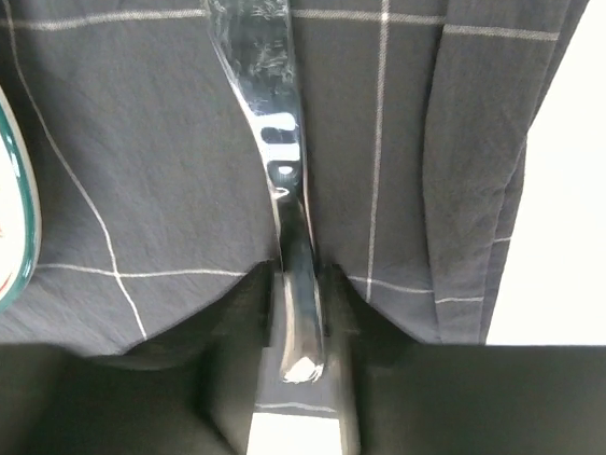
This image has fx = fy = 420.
Q1. Looking at this photo, is the silver utensil located at (272, 93) or the point at (106, 177) farther from where the picture was taken?
A1. The point at (106, 177).

Q2. Looking at this photo, is the point at (255, 139) or the point at (358, 321) farther from where the picture was taken?
A2. The point at (255, 139).

Q3. Looking at this photo, is the point at (384, 432) or the point at (559, 40) farther from where the picture was taken?
A3. The point at (559, 40).

Q4. Looking at this photo, is the point at (65, 341) or the point at (27, 362) farther from where the picture was taken?
A4. The point at (65, 341).

